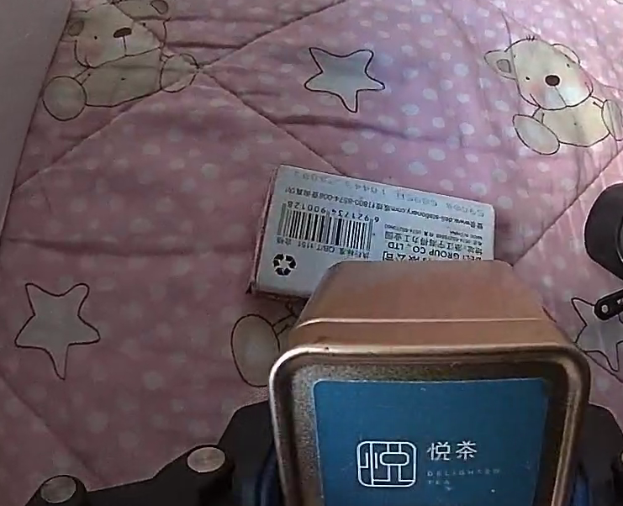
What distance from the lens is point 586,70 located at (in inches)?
7.83

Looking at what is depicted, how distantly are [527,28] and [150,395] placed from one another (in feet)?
0.695

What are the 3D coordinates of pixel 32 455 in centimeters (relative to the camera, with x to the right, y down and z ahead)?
(-8.4, 5.8, 12.7)

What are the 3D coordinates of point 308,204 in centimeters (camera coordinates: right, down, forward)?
(-0.1, -1.4, 14.6)

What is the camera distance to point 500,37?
0.646 ft

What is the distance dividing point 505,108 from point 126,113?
140 mm

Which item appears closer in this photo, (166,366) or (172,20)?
(166,366)

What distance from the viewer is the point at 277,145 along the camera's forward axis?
167 millimetres

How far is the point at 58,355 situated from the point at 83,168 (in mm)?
59

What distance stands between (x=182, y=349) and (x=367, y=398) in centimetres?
8.3

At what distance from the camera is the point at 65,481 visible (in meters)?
0.078

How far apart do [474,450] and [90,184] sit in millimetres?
138

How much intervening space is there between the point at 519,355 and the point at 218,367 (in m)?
0.095

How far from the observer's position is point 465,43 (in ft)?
0.627

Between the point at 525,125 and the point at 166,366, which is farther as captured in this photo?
the point at 525,125

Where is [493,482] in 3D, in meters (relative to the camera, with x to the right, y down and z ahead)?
(0.027, 0.037, 0.072)

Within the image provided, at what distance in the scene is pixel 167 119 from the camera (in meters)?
0.166

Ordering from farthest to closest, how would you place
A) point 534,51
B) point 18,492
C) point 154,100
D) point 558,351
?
point 534,51, point 154,100, point 18,492, point 558,351

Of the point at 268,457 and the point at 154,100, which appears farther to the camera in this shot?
the point at 154,100

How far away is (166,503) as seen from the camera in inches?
2.83

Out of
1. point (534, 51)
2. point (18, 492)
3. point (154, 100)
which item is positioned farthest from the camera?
point (534, 51)

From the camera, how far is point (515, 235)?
16.6 centimetres

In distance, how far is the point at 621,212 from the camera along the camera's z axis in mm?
166
